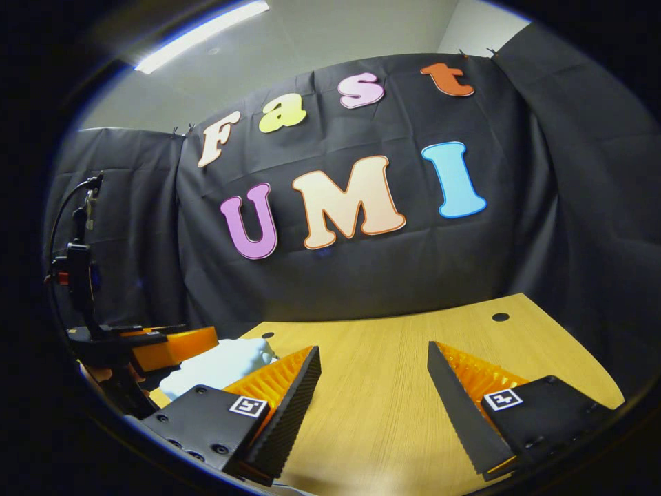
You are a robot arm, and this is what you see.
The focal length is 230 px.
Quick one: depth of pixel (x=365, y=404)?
Depth: 35.0 cm.
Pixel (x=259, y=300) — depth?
Roughly 91.6 cm from the viewpoint.
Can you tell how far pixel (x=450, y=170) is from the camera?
I'd estimate 62.0 cm.
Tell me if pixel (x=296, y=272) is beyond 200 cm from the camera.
no
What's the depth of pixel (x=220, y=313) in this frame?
The camera is 99.3 cm from pixel (x=220, y=313).
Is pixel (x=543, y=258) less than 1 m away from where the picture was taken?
yes
